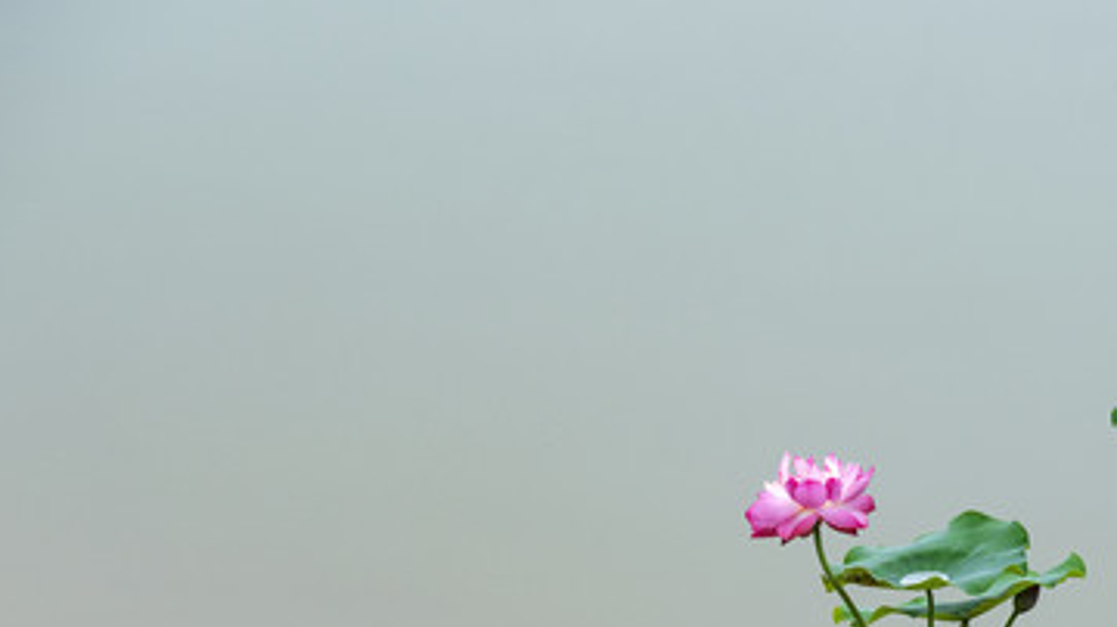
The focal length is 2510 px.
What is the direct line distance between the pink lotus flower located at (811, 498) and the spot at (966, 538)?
0.29 m
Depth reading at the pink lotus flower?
3.51 m
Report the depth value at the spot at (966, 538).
3.68 m
